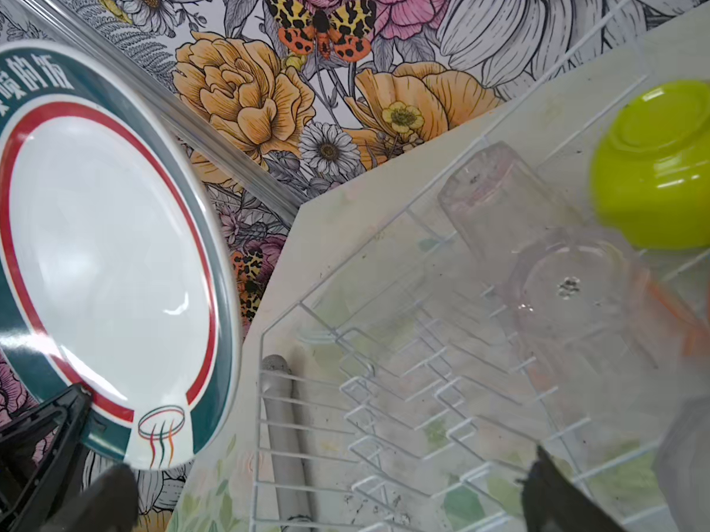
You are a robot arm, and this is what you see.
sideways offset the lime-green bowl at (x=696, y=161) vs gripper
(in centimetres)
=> 21cm right.
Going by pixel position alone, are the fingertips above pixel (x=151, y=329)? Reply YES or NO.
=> NO.
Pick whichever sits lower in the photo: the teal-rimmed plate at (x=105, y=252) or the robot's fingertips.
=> The robot's fingertips.
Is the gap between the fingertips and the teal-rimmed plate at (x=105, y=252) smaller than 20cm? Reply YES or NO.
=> YES.
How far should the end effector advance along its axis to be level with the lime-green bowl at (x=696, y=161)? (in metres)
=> 0.16m.
